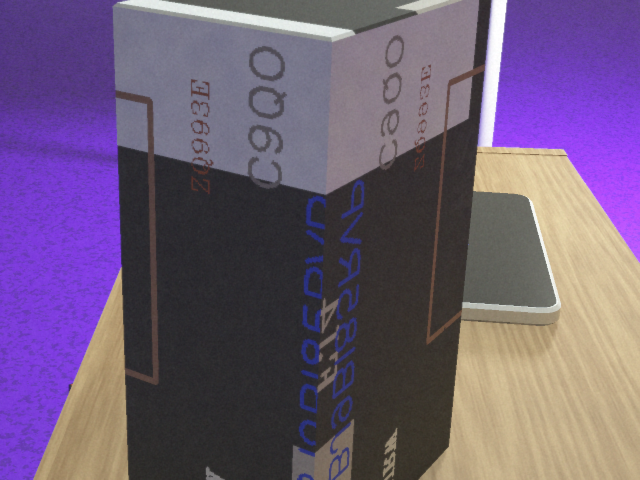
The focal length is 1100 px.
> What's the range from the camera to the point at (492, 34)? Tell me briefly.
Around 167.1 centimetres.
> Which is more close to camera, the point at (572, 374) or the point at (433, 314)? Tell me briefly.
The point at (433, 314) is closer.
> If I'm looking through this camera, how far away is the point at (494, 26)? Tell me briefly.
I'd estimate 166.6 centimetres.
> Which one is deeper in the image, the point at (106, 137) or the point at (524, 270)? Tell me briefly.
That's the point at (106, 137).
